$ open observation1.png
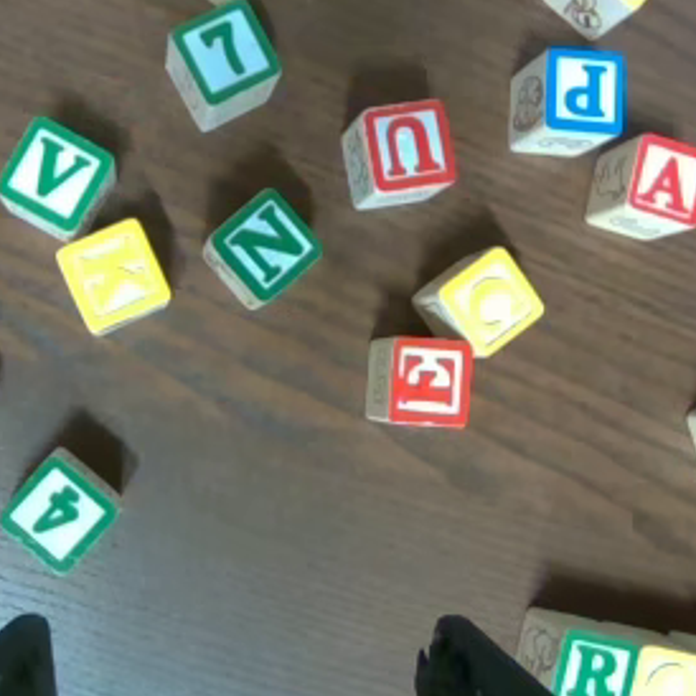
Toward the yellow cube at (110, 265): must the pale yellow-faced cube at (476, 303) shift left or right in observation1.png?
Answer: left
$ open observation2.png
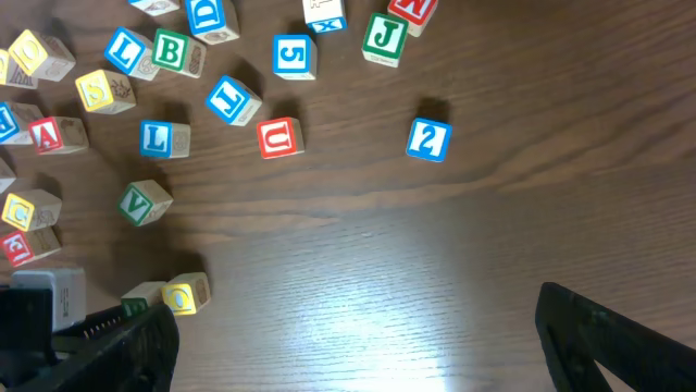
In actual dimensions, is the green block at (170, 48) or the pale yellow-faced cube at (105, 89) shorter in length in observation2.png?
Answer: the green block
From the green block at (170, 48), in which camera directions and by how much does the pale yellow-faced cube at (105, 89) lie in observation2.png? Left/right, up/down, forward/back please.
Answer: left: 6.4 cm / down: 3.0 cm / forward: 1.3 cm
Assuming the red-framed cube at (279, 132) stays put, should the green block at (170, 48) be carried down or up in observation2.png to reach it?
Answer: down
